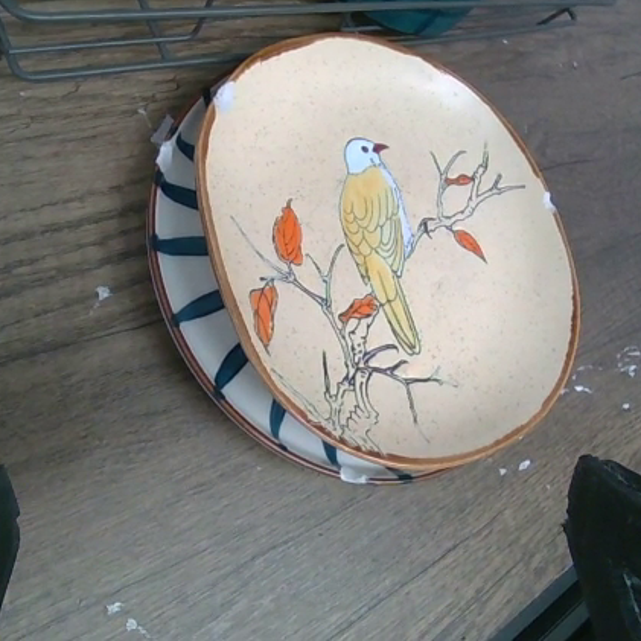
Moving the blue-striped plate at (x=181, y=271) over to the bird plate at (x=392, y=259) requires a horizontal shift in the frame to the right.
Centring the dish rack at (x=145, y=9) horizontally in the photo means moving it to the right.
In this shot, the vertical image direction of the blue-striped plate at (x=181, y=271) with respect to the dish rack at (x=145, y=9) is down.
Toward the bird plate at (x=392, y=259), the dish rack at (x=145, y=9) must move in the image in this vertical direction: down.
